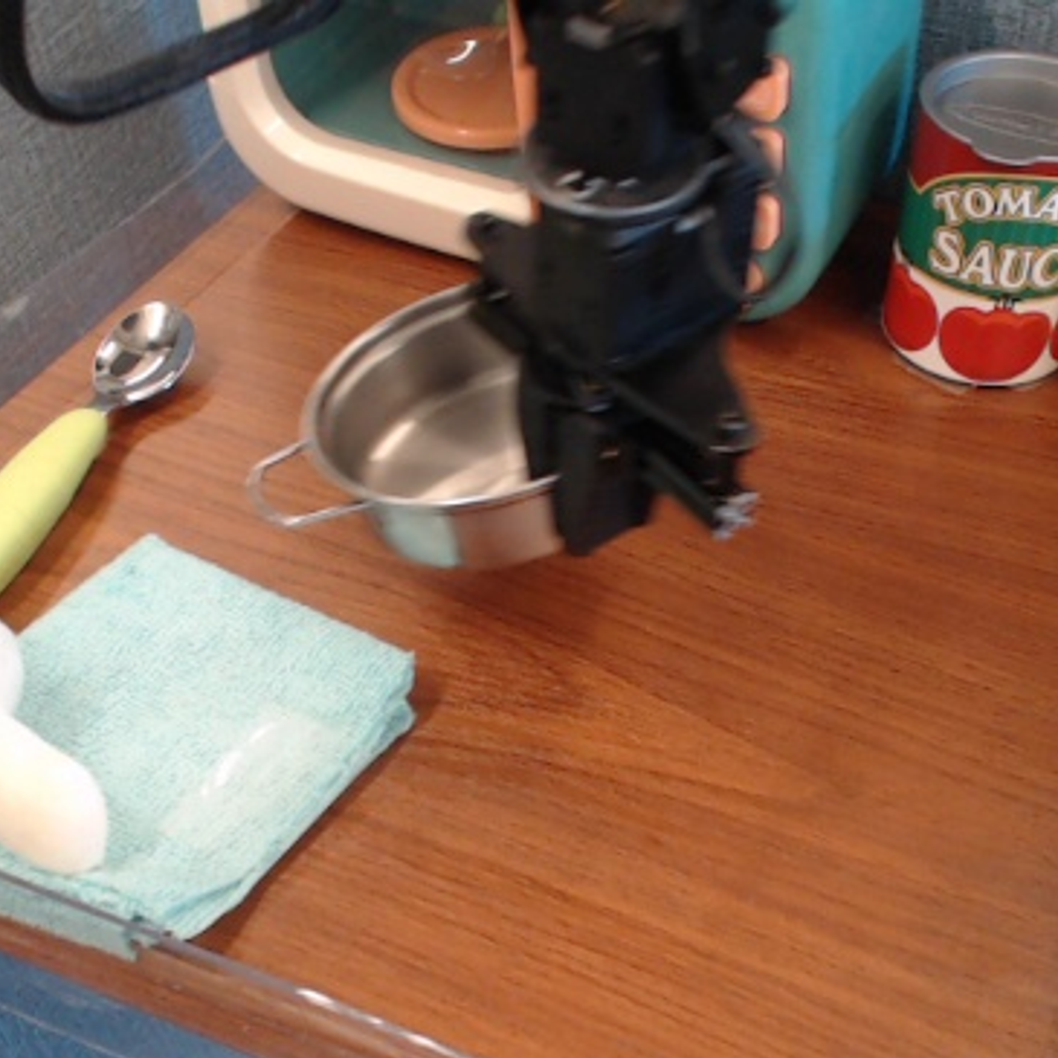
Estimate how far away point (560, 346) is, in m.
0.405
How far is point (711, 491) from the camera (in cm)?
40.4
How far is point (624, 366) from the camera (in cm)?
40.1
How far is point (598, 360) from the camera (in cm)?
40.0
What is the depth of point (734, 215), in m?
0.394
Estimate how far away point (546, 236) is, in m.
0.392
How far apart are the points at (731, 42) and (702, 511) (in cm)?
10.4
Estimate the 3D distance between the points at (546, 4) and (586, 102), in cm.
2.0
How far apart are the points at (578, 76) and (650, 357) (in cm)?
7.0
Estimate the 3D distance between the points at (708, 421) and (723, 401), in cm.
0.8
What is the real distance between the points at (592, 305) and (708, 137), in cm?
4.7
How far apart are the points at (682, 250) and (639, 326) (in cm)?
1.9
